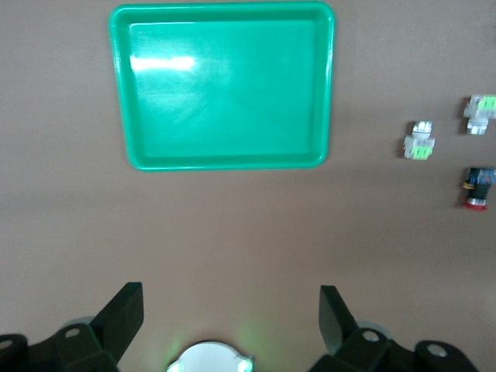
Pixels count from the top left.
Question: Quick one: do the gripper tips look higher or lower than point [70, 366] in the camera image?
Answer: higher

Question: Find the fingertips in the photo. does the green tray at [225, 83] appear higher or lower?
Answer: higher

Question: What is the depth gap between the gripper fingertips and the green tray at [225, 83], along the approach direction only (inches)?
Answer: 13.6

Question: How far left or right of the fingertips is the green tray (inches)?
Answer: 1.3 to the left

